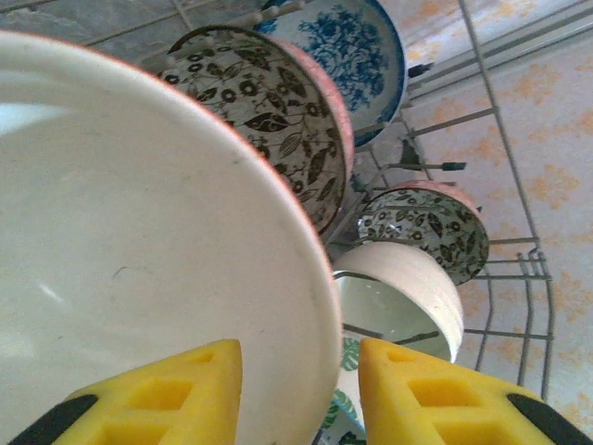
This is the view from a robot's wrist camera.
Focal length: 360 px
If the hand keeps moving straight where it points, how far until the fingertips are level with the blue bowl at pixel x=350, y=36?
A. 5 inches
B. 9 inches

B

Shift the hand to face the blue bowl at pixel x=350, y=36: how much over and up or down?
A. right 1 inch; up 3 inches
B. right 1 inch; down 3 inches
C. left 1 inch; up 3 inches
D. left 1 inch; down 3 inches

A

